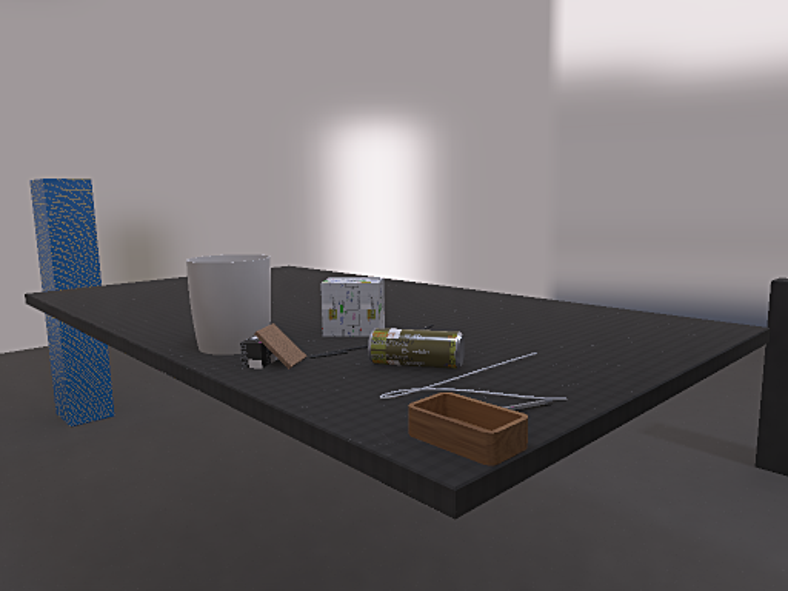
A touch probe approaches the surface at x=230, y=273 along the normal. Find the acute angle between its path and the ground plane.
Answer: 1°
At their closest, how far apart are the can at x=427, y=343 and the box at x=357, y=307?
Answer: 144mm
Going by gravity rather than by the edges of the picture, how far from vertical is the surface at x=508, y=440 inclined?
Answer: 0°
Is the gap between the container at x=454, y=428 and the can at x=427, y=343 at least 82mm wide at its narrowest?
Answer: Yep
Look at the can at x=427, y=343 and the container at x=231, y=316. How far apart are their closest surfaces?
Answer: 203mm
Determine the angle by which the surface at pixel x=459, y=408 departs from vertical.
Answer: 0°
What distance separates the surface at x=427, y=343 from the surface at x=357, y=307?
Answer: 246mm
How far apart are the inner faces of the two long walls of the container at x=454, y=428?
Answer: 54mm
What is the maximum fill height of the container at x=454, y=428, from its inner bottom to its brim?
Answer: 26mm
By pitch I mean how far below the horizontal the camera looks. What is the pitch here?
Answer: 9°
